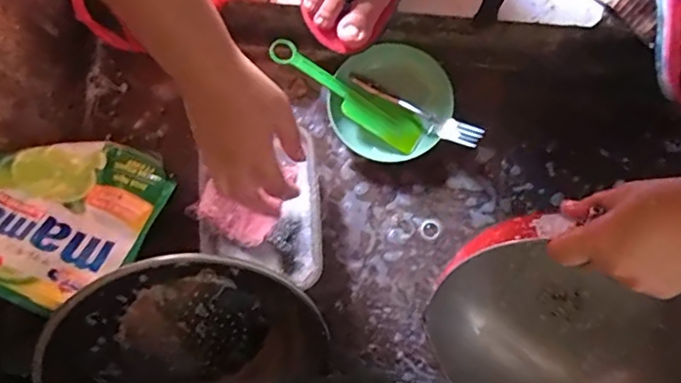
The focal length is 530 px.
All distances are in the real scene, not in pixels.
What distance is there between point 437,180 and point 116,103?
38.6 centimetres

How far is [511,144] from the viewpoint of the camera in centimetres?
59.6

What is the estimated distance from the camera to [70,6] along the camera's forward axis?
614 millimetres

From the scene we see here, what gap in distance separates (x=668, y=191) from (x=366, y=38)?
1.062 feet

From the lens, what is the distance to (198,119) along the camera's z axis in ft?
1.30

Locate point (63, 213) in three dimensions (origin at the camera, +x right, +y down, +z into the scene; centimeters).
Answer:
(-26.5, 2.1, 53.7)

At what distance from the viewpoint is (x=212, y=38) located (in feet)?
1.23

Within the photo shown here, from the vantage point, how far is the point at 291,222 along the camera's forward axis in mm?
552

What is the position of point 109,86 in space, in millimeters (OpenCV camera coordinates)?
(-270, -123, 652)

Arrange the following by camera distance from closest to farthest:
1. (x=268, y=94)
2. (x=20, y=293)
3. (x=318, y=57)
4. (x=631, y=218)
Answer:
(x=631, y=218) < (x=268, y=94) < (x=20, y=293) < (x=318, y=57)

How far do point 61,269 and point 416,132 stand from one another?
384 mm

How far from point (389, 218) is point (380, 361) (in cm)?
15.5

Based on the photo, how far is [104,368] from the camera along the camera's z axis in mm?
532

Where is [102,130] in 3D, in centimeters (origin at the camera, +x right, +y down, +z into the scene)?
(-27.8, -7.1, 65.2)

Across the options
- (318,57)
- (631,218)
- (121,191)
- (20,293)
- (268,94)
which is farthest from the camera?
(318,57)

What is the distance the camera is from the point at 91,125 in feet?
2.16

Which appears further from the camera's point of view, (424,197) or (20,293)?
(424,197)

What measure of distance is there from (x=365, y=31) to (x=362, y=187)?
0.17 m

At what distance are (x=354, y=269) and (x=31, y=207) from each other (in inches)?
12.47

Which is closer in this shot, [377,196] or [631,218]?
[631,218]

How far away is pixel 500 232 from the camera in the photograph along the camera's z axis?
0.42 metres

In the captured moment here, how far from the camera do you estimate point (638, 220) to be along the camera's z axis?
0.33 metres

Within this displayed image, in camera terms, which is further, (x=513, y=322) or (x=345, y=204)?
(x=345, y=204)
